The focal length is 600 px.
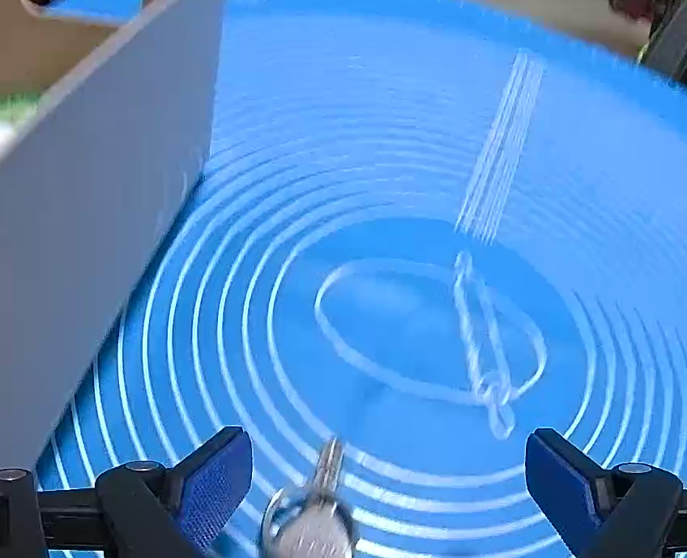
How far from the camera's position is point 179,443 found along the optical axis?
0.650ft

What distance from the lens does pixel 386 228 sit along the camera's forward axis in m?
0.28

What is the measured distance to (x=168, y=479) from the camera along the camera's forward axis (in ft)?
0.33

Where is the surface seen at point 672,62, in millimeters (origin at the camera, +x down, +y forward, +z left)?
(-218, 503, -318)

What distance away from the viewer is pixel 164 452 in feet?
0.64

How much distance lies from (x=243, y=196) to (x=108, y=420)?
0.12 meters

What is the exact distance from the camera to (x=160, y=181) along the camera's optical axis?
0.21m

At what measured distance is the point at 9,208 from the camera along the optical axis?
0.12 m

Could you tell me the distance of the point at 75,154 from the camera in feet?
0.47

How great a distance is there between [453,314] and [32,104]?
235mm

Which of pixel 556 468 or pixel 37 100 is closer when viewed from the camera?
pixel 556 468

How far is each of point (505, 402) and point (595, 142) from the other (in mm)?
210

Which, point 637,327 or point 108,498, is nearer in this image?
point 108,498

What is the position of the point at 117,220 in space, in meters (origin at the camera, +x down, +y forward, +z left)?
(-0.019, 0.185, 0.073)

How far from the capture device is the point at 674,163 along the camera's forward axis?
0.36 meters

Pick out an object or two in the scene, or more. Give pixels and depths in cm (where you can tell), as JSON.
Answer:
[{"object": "mat", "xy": [482, 119], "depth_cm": 34.8}, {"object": "ring", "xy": [313, 530]}]

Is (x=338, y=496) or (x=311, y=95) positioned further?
(x=311, y=95)

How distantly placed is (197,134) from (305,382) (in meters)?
0.11
